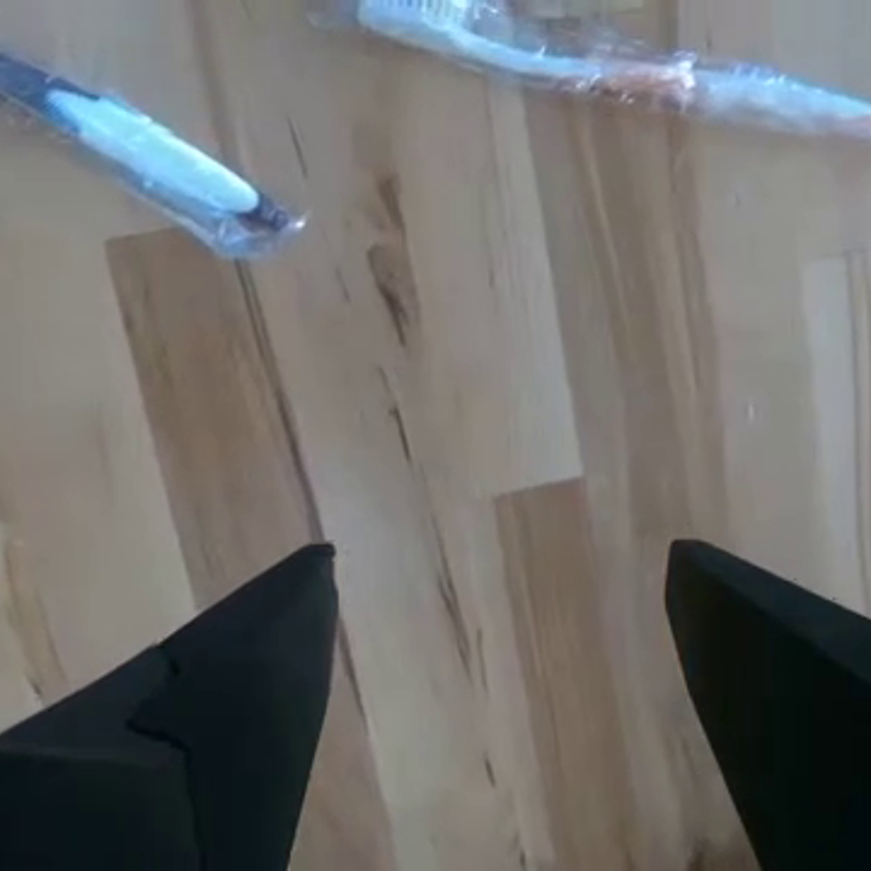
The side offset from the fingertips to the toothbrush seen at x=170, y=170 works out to 9 cm left.
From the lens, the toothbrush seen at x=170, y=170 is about 23 cm away.
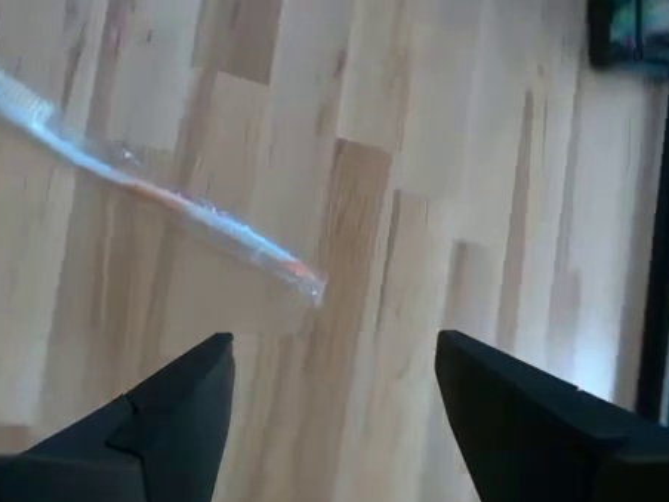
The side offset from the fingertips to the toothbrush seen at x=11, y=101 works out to 15 cm left.
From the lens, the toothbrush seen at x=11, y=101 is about 22 cm away.
